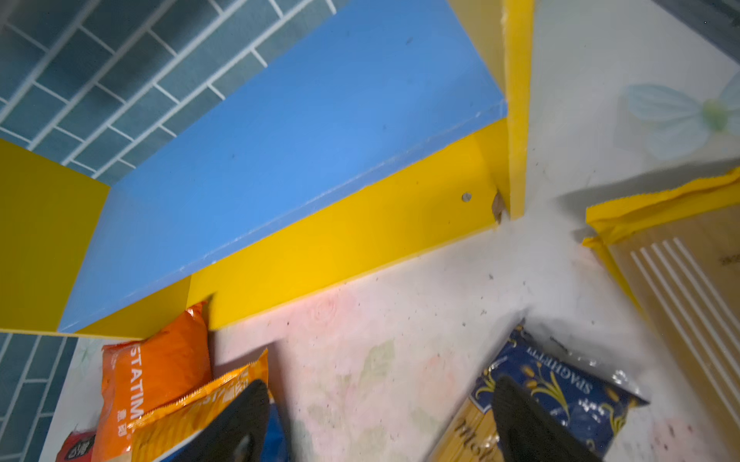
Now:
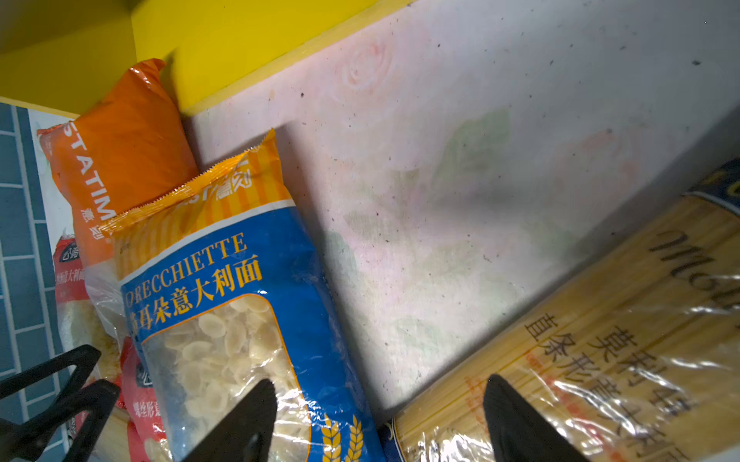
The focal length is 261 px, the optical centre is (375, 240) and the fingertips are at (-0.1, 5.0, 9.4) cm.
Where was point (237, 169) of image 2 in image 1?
[240, 379]
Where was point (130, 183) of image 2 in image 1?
[161, 388]
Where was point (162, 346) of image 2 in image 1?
out of view
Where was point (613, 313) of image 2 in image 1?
out of view
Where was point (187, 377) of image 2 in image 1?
out of view
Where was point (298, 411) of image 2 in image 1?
out of view
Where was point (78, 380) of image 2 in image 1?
out of view
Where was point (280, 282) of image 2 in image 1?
out of view
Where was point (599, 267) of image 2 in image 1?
[442, 441]
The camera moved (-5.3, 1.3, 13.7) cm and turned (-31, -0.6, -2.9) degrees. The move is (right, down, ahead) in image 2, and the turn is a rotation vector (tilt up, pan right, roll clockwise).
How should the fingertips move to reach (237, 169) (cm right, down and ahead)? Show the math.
Same point in image 1: (240, 379)
Lens distortion: small, but non-square pixels can throw off triangulation
Depth: about 17.9 cm
Right of the camera: about -9.5 cm
Down from the camera: about -4.6 cm
From the fingertips = (right, down, depth) - fingertips = (-9.5, -4.6, 17.9) - (-0.1, 5.0, 9.4) = (-9.4, -9.6, 8.5) cm
Between the fingers? no
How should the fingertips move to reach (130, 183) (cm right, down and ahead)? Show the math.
Same point in image 1: (161, 388)
Lens distortion: small, but non-square pixels can throw off triangulation
Depth: about 22.2 cm
Right of the camera: about -21.0 cm
Down from the camera: about -4.6 cm
From the fingertips = (right, down, depth) - fingertips = (-21.0, -4.6, 22.2) - (-0.1, 5.0, 9.4) = (-20.9, -9.6, 12.8) cm
Between the fingers? no
